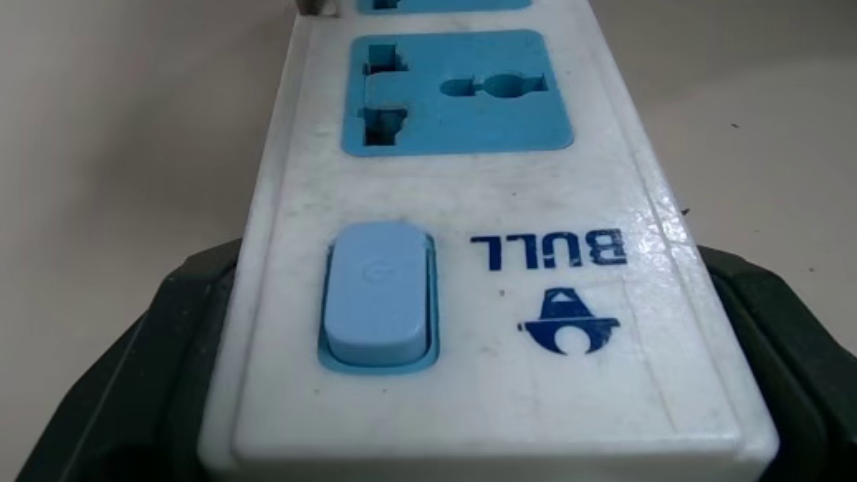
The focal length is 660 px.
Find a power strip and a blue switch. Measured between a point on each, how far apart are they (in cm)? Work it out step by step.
Power strip: pixel (482, 368), depth: about 6.4 cm
Blue switch: pixel (379, 307), depth: about 6.5 cm
Offset in the image plane: about 1.2 cm
Depth offset = 6.5 - 6.4 = 0.1 cm
Straight-line distance = sqrt(offset in the image plane^2 + depth offset^2) = sqrt(1.2^2 + 0.1^2) = 1.2 cm
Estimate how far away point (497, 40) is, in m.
0.101
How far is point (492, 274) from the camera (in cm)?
7.1
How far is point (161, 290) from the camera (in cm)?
7.4
